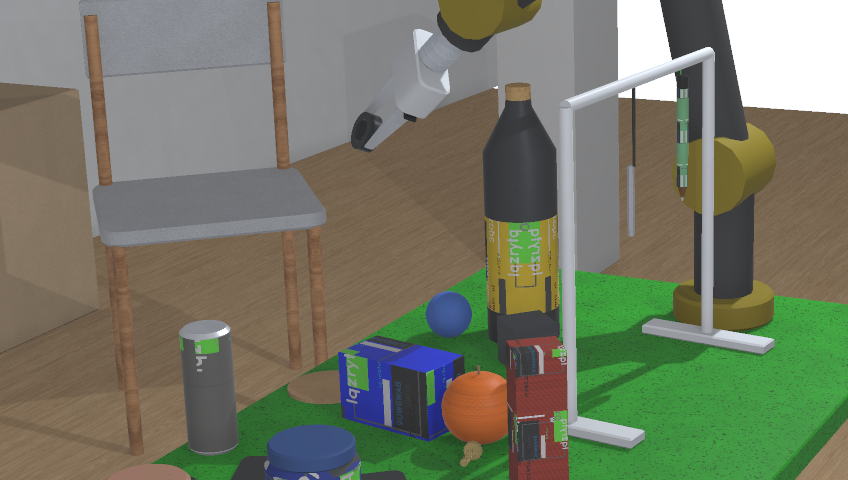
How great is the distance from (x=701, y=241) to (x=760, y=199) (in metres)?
3.083

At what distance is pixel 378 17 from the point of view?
6176 mm

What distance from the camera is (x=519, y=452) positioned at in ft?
5.255

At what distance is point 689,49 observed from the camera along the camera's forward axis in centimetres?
210.9

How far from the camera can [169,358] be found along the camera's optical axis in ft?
13.334

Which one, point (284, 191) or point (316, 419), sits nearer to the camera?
point (316, 419)

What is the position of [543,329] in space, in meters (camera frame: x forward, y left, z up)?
(2.047, -0.137, -0.103)

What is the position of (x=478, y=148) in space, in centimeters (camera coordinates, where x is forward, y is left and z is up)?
(594.1, -18.2, 30.6)

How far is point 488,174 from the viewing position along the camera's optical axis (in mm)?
2102

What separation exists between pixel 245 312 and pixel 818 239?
156.1 centimetres

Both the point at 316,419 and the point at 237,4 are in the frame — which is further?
the point at 237,4

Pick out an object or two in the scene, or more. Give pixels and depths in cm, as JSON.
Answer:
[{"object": "jar", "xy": [312, 454], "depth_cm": 153.6}, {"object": "coaster", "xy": [316, 388], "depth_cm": 202.0}]

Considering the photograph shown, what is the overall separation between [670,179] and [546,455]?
3.911 metres

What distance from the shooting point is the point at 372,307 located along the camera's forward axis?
14.313 feet

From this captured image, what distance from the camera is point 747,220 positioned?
84.85 inches

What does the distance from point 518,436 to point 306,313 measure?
2766mm

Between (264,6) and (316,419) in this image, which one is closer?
(316,419)

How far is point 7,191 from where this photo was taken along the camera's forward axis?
4097mm
